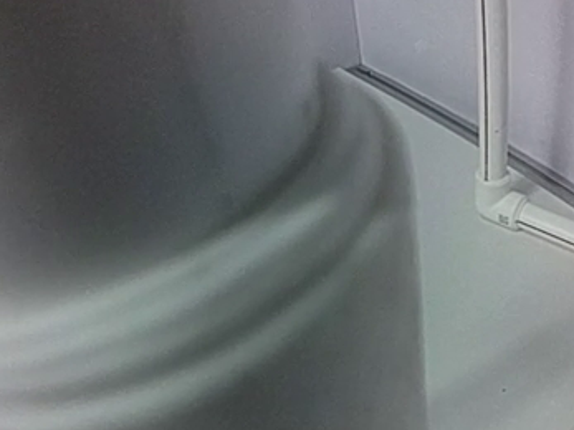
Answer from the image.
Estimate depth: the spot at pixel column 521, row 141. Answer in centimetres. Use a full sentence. The camera sees the spot at pixel column 521, row 141 at a depth of 62.0 cm.
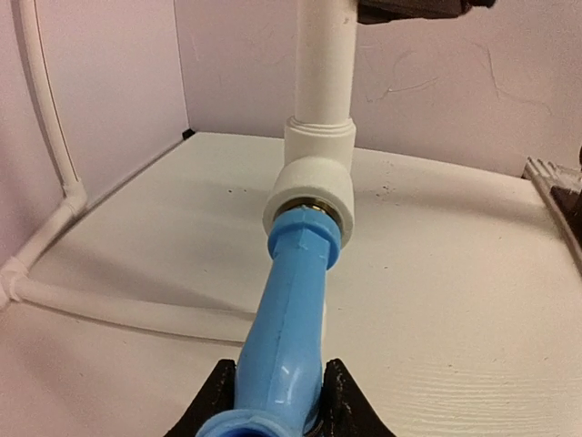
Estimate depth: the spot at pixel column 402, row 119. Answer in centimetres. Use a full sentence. The camera sees the spot at pixel column 402, row 119 at a depth of 52.3 cm.
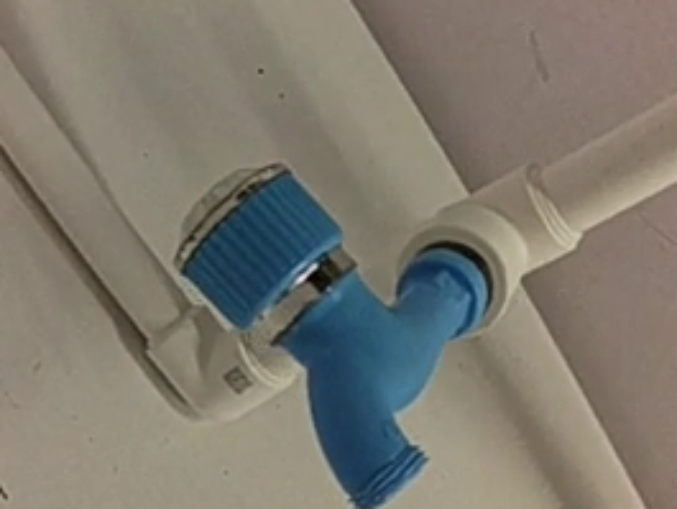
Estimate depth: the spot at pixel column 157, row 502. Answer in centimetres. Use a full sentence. The camera sees the spot at pixel column 157, row 502 at a depth of 33.9 cm.
